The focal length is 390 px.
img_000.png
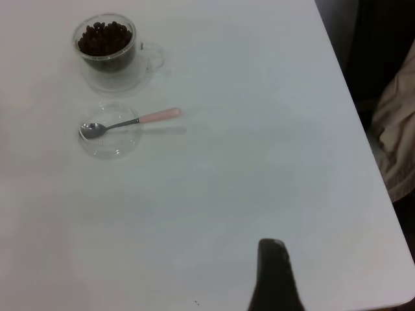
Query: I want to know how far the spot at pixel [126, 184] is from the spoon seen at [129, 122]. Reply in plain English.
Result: They're about 9.7 cm apart.
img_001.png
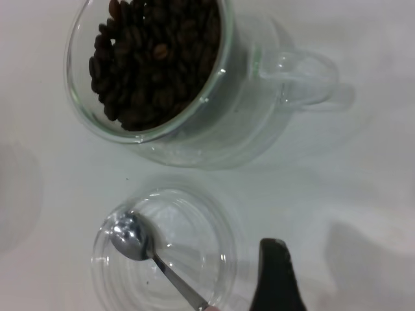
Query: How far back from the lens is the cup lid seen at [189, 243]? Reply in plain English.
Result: About 23.6 cm.
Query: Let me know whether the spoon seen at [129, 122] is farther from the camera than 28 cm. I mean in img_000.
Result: yes
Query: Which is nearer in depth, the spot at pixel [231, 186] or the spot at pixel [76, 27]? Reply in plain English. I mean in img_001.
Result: The closer one is the spot at pixel [76, 27].
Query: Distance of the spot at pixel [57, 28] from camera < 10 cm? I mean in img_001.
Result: no
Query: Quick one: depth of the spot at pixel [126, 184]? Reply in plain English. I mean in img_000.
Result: It's about 51.3 cm away.
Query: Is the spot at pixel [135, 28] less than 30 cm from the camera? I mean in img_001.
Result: yes
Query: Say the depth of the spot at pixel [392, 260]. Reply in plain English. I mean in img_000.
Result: Roughly 45.2 cm from the viewpoint.
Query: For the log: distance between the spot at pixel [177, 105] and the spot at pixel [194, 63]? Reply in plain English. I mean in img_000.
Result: About 8.3 cm, straight-line.
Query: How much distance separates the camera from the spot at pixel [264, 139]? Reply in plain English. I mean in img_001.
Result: It's roughly 22.5 cm from the lens.
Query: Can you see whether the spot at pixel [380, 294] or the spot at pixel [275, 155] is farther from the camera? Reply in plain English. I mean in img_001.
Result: That would be the spot at pixel [275, 155].
